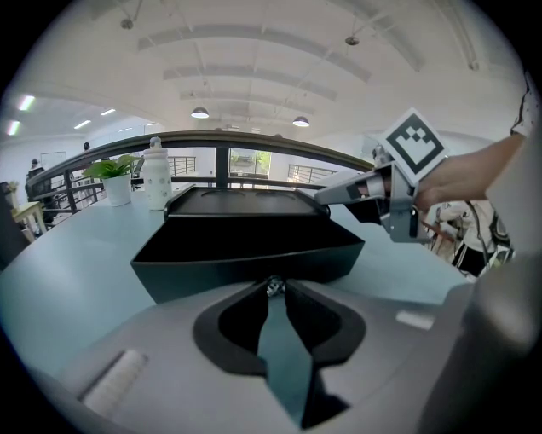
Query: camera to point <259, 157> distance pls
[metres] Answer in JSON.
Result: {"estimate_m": 6.82}
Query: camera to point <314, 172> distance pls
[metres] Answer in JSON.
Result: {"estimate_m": 5.35}
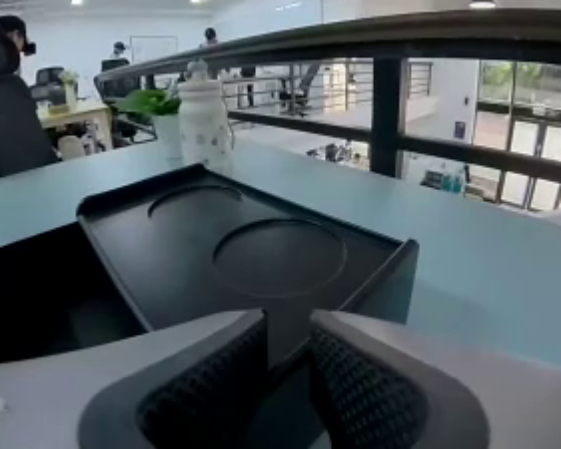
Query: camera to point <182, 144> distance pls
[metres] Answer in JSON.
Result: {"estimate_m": 0.45}
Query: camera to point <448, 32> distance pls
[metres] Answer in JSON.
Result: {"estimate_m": 0.39}
